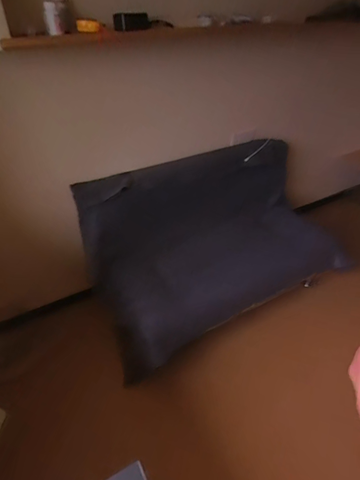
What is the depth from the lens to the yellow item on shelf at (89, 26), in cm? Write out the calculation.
Opposite edges: (76, 26), (100, 27)
True size across the line of sight: about 7.6 cm
Size in pixels = sqrt((100 - 76)^2 + (27 - 26)^2) = 24 px
Focal length: about 310 px
Distance = focal length * true size / size in pixels = 310 * 7.6 / 24 = 98.2 cm
